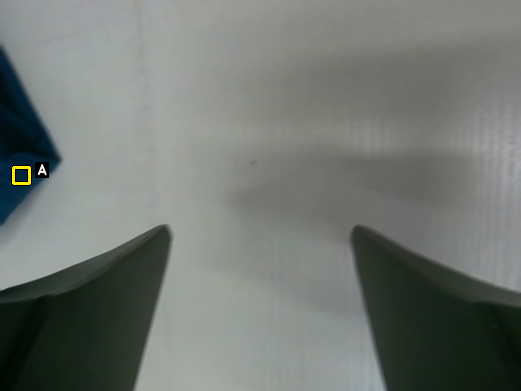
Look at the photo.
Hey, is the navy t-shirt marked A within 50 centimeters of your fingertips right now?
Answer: Yes.
